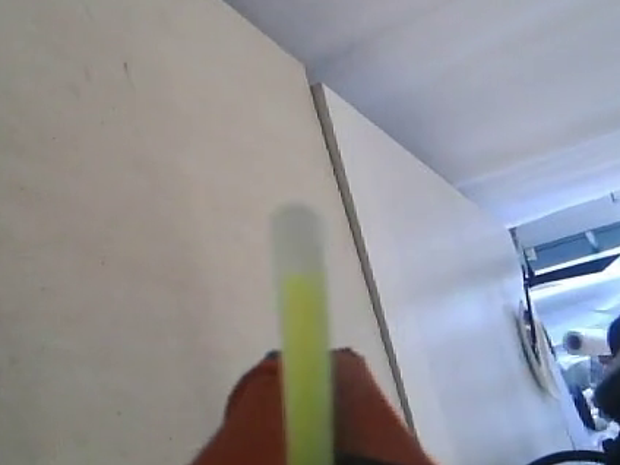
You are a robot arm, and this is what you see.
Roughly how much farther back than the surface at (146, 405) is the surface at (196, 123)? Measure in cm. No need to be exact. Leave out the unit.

20

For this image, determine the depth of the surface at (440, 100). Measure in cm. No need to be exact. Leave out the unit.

132

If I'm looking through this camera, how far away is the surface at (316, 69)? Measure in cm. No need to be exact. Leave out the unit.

115

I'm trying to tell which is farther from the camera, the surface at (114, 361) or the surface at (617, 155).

surface at (617, 155)

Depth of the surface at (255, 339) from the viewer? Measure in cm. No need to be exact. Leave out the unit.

63

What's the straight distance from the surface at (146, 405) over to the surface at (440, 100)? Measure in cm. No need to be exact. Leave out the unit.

98

